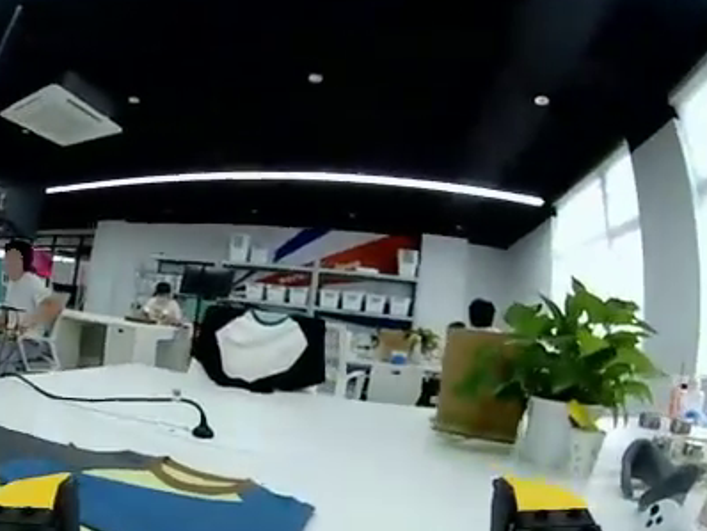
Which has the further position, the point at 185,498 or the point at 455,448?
the point at 455,448

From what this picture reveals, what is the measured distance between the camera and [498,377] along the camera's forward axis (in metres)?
0.70

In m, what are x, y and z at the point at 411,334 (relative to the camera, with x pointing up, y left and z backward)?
(-0.589, -0.511, -3.204)

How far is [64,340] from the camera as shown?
3.23 m

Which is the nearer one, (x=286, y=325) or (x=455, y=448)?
(x=455, y=448)

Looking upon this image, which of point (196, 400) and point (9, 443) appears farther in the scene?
point (196, 400)

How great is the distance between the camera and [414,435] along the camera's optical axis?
76.3cm

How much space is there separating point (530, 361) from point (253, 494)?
1.794 feet

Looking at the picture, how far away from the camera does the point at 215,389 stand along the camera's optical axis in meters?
0.96

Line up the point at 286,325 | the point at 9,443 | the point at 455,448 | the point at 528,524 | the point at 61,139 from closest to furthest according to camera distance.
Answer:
the point at 528,524, the point at 9,443, the point at 455,448, the point at 286,325, the point at 61,139

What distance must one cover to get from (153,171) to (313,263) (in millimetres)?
2587

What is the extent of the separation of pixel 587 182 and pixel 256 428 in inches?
149.32

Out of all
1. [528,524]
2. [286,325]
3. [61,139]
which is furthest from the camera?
[61,139]

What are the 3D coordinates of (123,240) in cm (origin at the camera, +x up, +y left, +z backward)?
(53.1, 389.6, -556.8)

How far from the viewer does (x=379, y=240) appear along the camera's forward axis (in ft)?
18.12

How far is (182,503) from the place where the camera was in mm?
303

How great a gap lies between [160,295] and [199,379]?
3725 millimetres

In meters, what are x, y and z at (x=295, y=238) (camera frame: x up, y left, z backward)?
(0.404, 0.856, -5.570)

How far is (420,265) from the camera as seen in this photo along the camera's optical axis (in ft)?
17.64

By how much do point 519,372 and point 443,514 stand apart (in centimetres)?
36.3

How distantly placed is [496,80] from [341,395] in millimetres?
2368

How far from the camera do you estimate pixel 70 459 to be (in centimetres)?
31.9

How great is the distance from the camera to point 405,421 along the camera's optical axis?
0.89 metres
